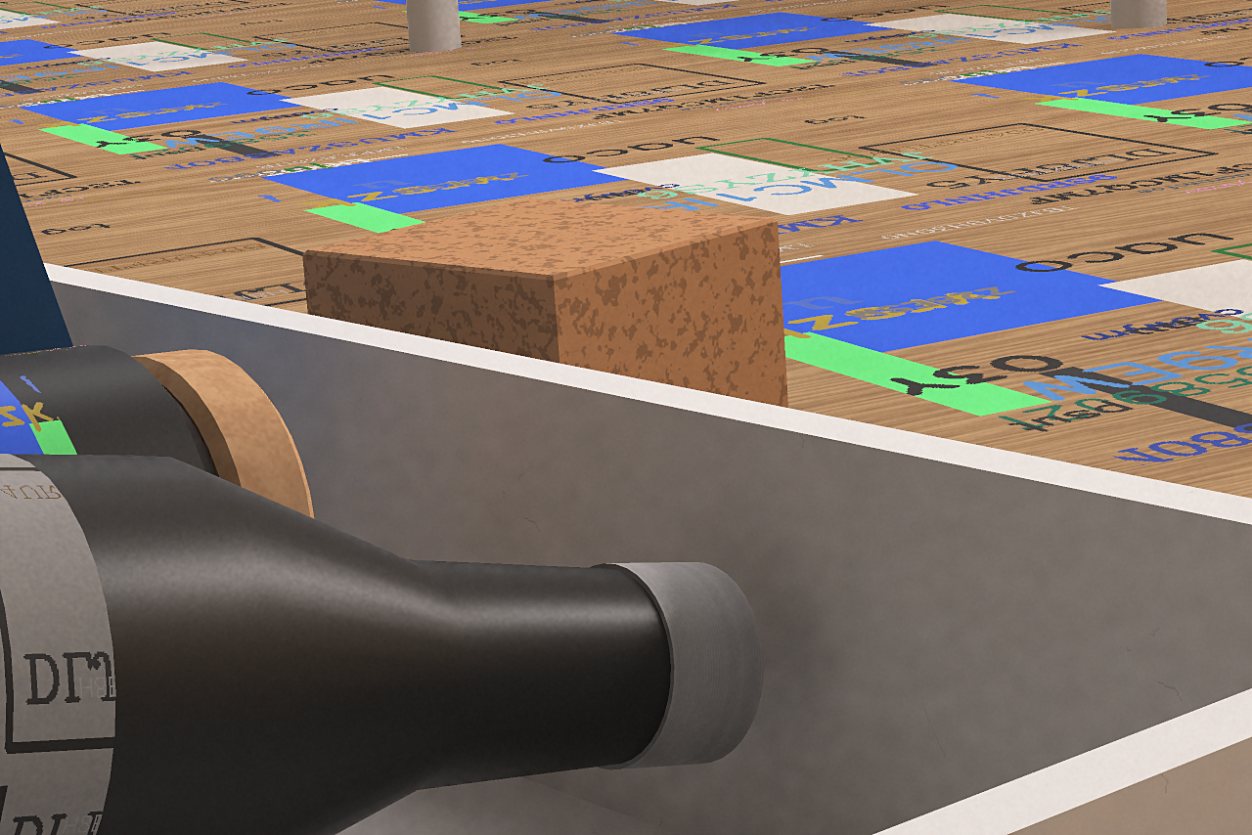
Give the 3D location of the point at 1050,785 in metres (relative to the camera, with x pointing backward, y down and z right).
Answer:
(-0.311, 0.037, 0.042)

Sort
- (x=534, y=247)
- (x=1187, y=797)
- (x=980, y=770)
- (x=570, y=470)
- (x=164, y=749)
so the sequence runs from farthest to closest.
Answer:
(x=534, y=247), (x=570, y=470), (x=980, y=770), (x=164, y=749), (x=1187, y=797)

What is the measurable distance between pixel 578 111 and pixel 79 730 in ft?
3.436

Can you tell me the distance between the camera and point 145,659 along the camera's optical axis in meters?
0.371

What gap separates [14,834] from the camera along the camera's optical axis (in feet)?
1.192

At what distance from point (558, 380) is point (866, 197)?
2.038ft

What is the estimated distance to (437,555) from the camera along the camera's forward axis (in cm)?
54.3

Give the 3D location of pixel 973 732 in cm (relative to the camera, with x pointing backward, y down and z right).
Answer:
(-44.6, 4.5, 5.0)

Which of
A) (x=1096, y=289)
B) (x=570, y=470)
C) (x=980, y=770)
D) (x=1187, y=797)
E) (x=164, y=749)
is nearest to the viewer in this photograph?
(x=1187, y=797)

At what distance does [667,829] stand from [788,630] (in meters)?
0.052

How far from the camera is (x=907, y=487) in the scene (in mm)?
446

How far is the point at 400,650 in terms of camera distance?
1.330ft

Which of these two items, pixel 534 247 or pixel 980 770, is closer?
pixel 980 770

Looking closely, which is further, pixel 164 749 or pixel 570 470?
pixel 570 470

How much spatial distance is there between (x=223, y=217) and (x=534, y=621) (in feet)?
2.508

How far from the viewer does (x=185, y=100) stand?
1.539 m

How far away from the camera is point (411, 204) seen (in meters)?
1.172

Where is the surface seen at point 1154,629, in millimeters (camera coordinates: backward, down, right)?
(-414, 28, 70)

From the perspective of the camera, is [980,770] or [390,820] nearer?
[980,770]

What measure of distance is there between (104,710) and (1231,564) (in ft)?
0.474

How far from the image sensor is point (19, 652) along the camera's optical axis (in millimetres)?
361

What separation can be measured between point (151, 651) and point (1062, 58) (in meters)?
1.142

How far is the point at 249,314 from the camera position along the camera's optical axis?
582mm
